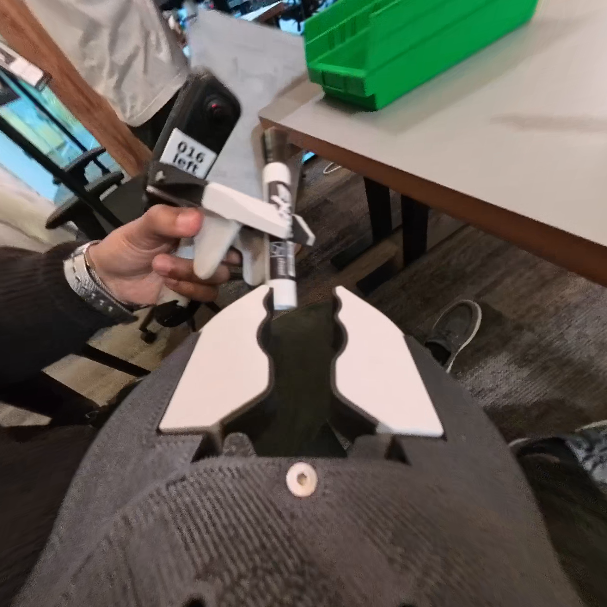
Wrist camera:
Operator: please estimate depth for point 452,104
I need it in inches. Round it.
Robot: 13 inches
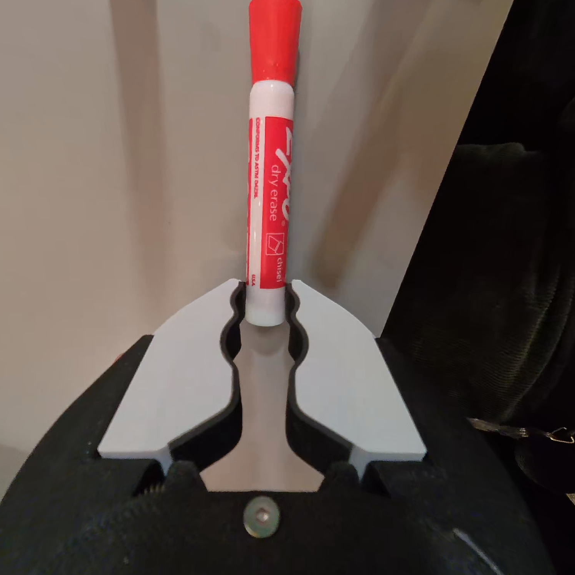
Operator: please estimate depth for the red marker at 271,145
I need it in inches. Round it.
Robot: 5 inches
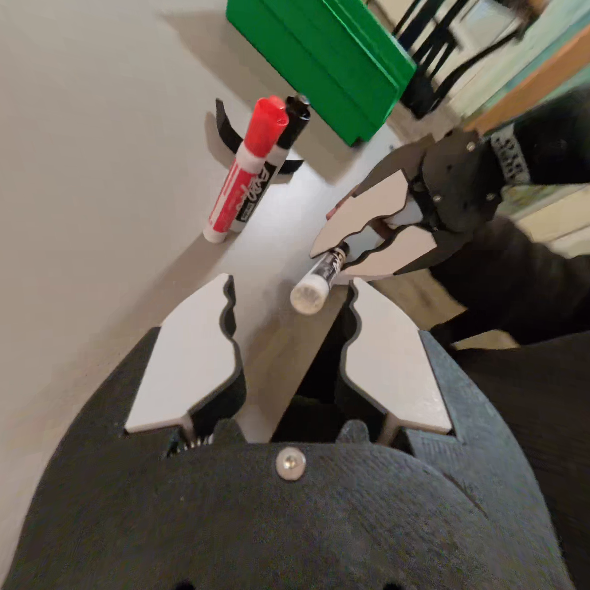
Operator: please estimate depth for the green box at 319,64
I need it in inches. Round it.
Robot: 14 inches
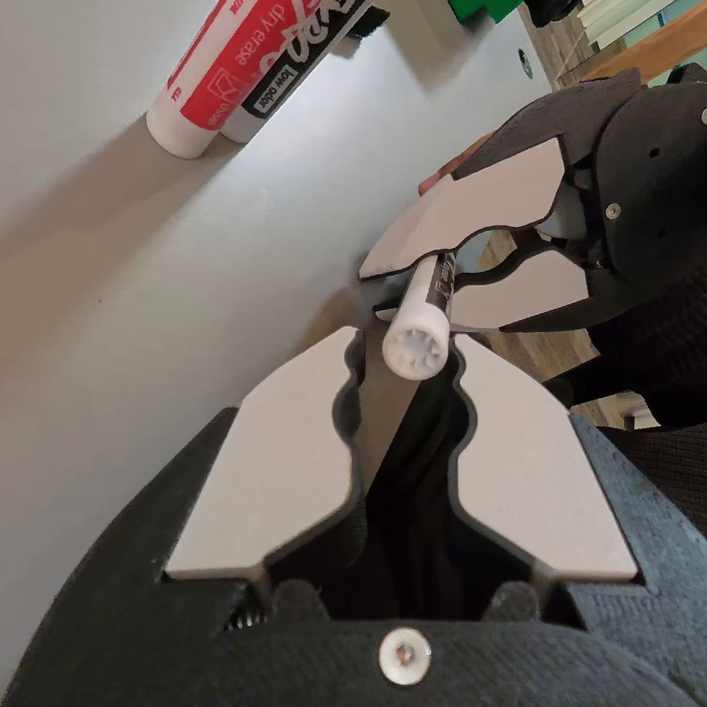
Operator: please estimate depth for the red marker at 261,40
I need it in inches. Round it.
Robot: 5 inches
